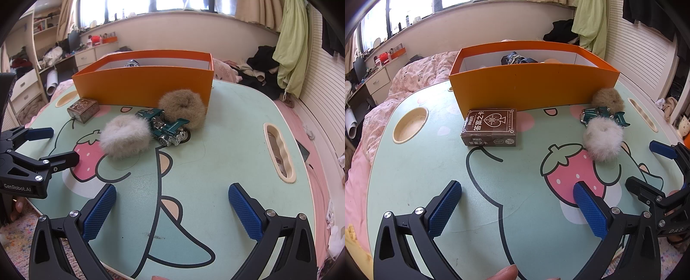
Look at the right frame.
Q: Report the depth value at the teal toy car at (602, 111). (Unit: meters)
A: 0.140
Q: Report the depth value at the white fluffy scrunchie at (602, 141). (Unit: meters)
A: 0.111
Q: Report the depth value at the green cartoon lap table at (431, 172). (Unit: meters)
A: 0.119
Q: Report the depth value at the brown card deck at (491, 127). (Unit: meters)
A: 0.127
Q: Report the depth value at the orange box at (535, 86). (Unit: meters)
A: 0.139
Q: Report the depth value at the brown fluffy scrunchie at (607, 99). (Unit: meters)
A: 0.143
